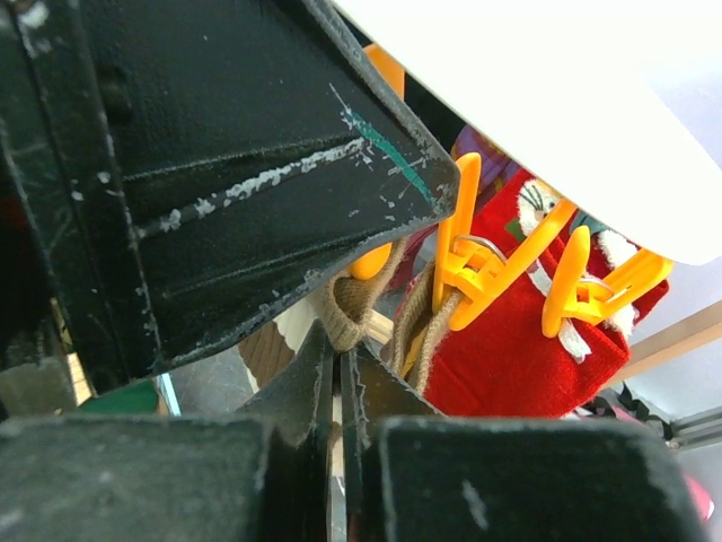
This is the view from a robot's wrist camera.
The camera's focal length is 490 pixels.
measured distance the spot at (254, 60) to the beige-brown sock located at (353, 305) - 0.070 metres
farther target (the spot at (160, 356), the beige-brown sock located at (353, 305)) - the beige-brown sock located at (353, 305)
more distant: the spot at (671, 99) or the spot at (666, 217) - the spot at (671, 99)
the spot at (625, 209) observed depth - 0.109 metres
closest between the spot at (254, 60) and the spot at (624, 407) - the spot at (254, 60)
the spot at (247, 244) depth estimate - 0.085 metres
